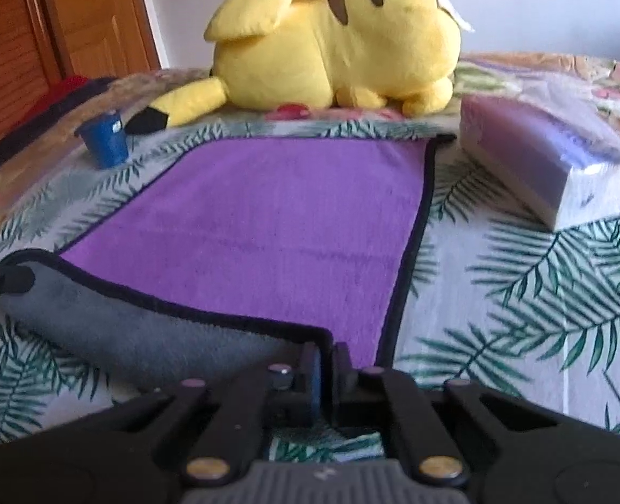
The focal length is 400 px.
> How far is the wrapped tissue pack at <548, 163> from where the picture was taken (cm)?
23.6 cm.
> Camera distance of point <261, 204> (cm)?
32.0 cm.
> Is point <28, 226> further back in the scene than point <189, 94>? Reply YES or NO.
NO.
